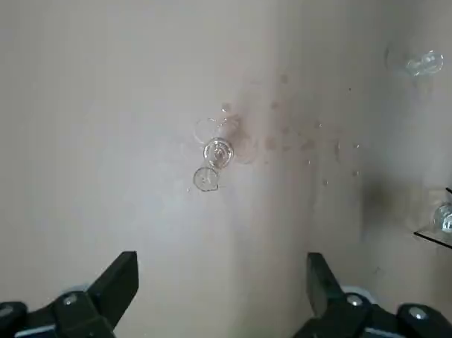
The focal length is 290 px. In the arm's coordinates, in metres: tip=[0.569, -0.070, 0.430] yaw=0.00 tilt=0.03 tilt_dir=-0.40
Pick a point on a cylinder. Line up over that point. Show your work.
Cylinder: at (214, 152)
Where the gripper would land: (232, 158)
Error right in the picture ~ -0.037 m
Error up in the picture ~ 0.013 m
Picture right, in the arm's axes = (cos(yaw), sin(yaw)) = (cos(0.00), sin(0.00)) = (1.000, 0.000)
Picture up, in the arm's axes = (-sin(yaw), cos(yaw)) = (0.000, 1.000)
Move = error right * picture right + error up * picture up = -0.037 * (1.000, 0.000) + 0.013 * (0.000, 1.000) = (-0.037, 0.013) m
New position = tip + move = (0.569, -0.070) + (-0.037, 0.013) = (0.532, -0.057) m
Distance to move = sqrt((-0.037)**2 + 0.013**2) = 0.039 m
Lined up already (within 0.02 m)? 0.039 >= 0.02, so no
